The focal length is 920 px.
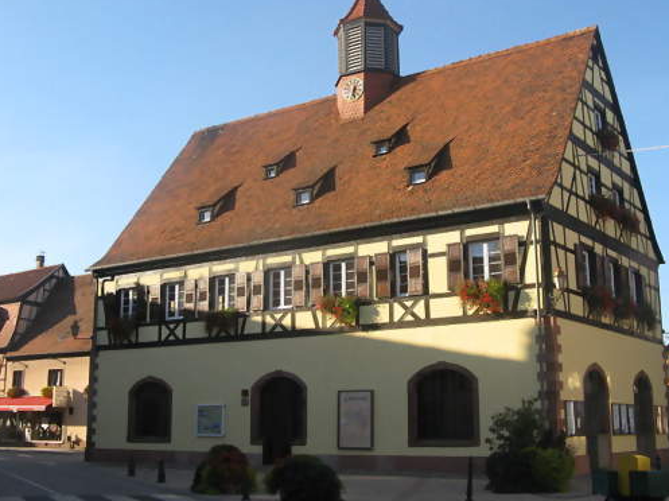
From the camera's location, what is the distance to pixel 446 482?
21.3 meters

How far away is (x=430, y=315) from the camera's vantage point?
23.5 m

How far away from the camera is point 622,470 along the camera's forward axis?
30.3 feet

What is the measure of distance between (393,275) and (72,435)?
22.8 m

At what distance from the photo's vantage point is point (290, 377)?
26032 mm

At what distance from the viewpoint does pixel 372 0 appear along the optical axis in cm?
3177

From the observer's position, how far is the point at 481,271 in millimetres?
23060

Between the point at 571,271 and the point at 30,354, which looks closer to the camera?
the point at 571,271

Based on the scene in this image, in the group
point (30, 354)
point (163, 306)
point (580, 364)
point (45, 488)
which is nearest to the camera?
point (45, 488)

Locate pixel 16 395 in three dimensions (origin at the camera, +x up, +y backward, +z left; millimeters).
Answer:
(-6964, -43841, 15280)

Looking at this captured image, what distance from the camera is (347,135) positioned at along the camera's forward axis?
29.5m

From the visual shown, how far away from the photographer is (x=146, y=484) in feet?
69.1

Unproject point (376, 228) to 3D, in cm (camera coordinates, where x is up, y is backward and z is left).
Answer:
(60, -2478, -112)

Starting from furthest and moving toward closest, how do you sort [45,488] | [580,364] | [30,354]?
[30,354], [580,364], [45,488]

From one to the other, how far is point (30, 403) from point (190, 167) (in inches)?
591

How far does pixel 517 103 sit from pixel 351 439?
411 inches

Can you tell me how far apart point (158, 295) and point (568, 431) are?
14.0m

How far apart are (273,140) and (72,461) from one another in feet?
42.0

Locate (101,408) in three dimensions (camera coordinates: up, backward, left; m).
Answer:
(-5.33, -30.80, 7.84)

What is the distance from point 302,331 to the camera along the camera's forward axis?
84.9 feet

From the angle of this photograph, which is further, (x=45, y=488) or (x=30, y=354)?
(x=30, y=354)

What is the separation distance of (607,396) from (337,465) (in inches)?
294

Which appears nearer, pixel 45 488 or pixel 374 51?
pixel 45 488
